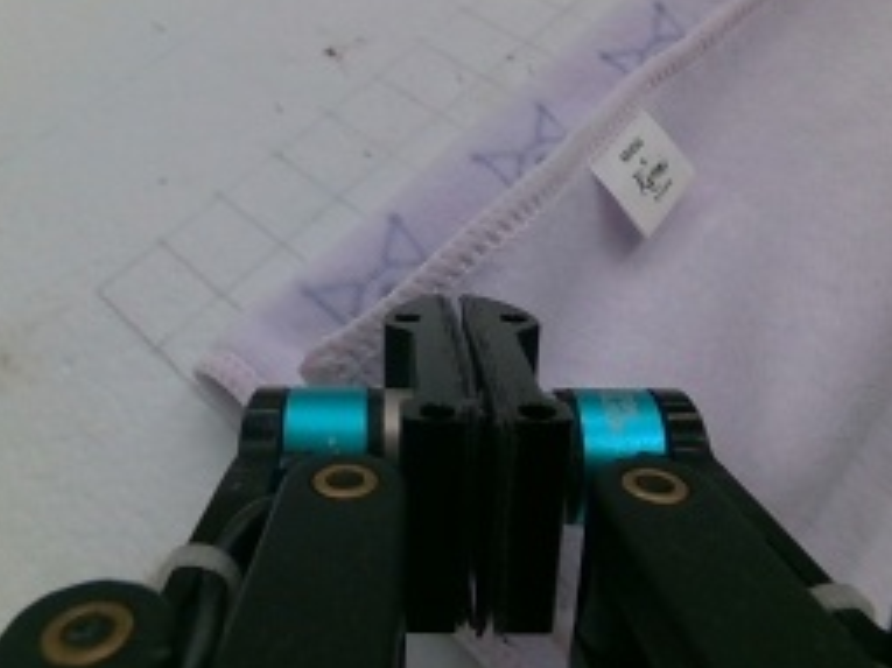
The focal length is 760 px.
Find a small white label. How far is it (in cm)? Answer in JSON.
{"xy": [641, 173], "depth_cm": 18.2}
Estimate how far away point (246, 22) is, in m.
0.237
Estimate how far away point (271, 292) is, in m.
0.179
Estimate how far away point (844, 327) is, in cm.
16.0
